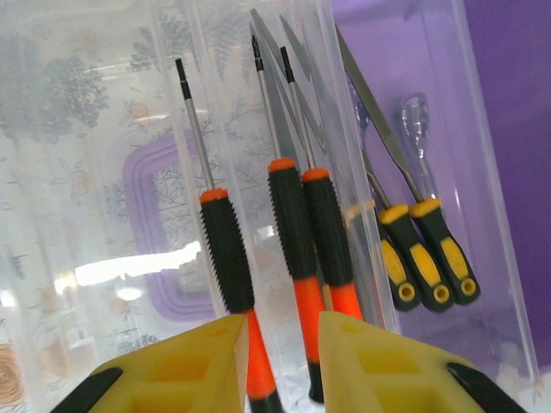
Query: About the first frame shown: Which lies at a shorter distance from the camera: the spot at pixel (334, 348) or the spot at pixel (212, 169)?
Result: the spot at pixel (334, 348)
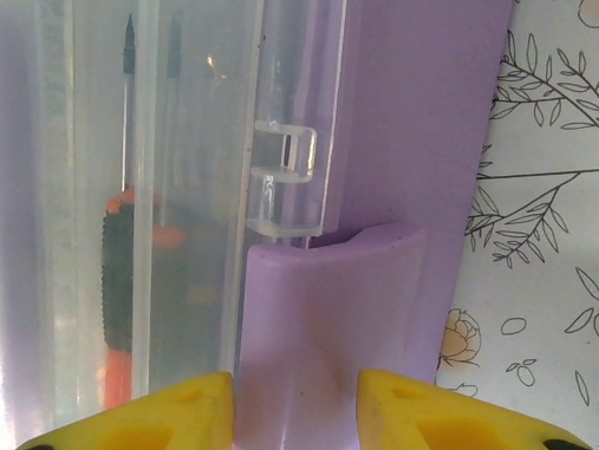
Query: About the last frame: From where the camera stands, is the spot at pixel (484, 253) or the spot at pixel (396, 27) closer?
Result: the spot at pixel (396, 27)
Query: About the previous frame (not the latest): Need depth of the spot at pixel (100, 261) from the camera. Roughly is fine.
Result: 23cm
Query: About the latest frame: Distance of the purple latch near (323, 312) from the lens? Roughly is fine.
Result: 8cm
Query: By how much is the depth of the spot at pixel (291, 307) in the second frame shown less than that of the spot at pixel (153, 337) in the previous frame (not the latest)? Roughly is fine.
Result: 15cm
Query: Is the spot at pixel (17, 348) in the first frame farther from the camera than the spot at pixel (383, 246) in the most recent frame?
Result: yes
